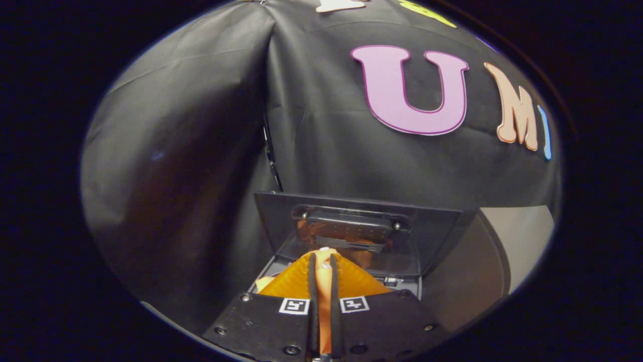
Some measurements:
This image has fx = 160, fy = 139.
The grey handle block @ column 346, row 226 is at a depth of 9.1 inches.
The orange cloth @ column 351, row 284 lies at roughly 3.3 inches from the camera.
Measured in 3D, the distance from the orange cloth @ column 351, row 284 to the grey handle block @ column 346, row 226 is 5.9 inches.
